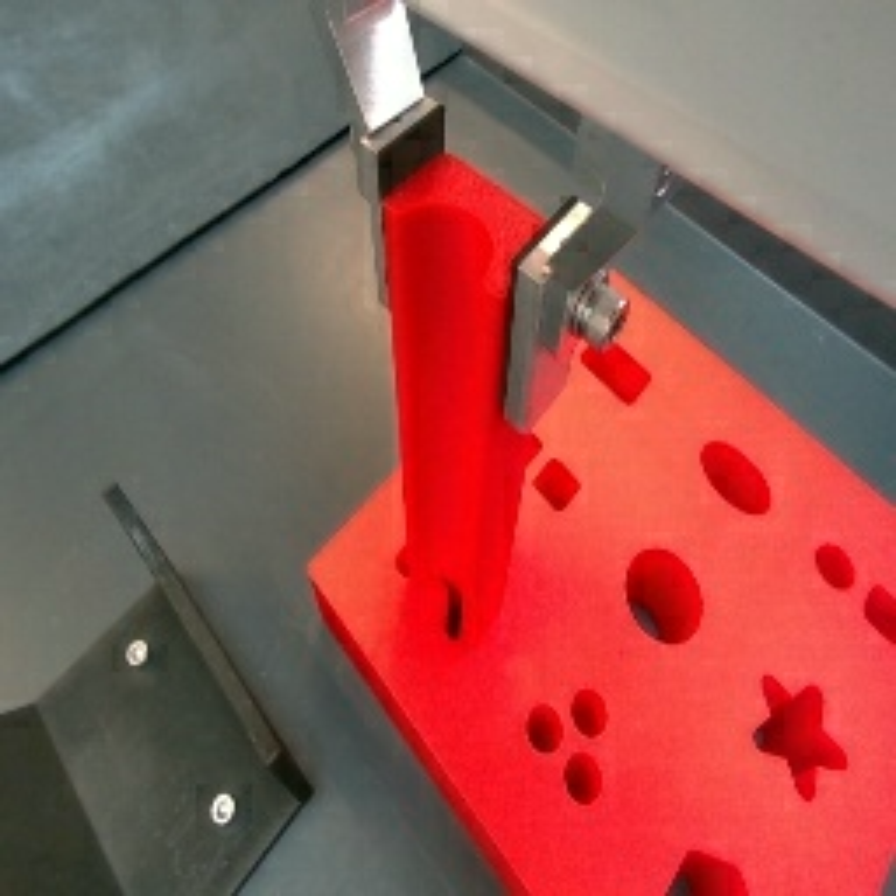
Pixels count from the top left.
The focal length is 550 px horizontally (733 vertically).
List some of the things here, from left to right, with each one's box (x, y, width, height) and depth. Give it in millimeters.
- black metal bracket: [0, 486, 312, 410], 252 mm
- red board with holes: [312, 164, 584, 732], 236 mm

